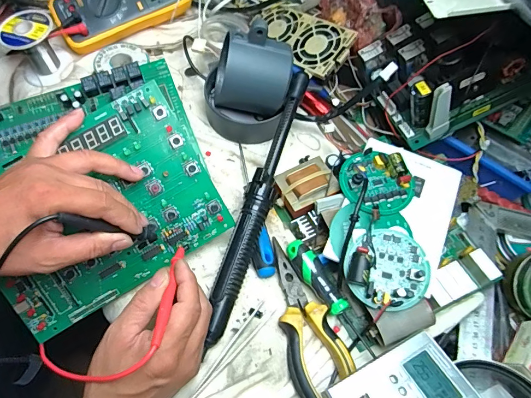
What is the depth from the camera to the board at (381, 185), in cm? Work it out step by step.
Opposite edges: (339, 182), (414, 183)
Actual span across the line of sight ≈ 7.4 cm
Span in pixels = √((414 − 339)² + (183 − 182)²) = 75 px
Focal length ≈ 380 px
Depth = focal length × actual span ÷ span in pixels = 380 × 7.4 ÷ 75 = 37.5 cm
